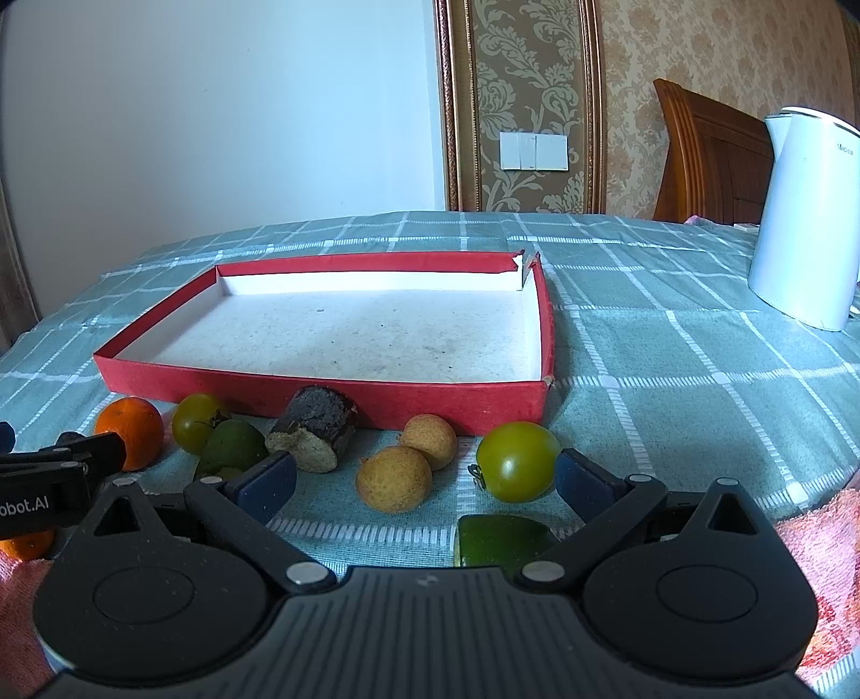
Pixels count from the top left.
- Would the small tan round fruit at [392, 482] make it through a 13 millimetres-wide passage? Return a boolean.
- False
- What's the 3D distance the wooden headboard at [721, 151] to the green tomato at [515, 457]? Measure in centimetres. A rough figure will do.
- 124 centimetres
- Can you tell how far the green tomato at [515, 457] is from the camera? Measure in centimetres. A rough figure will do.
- 15 centimetres
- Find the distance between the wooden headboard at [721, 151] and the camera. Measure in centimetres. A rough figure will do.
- 81 centimetres
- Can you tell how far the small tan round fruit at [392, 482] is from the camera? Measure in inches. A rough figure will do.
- 6 inches
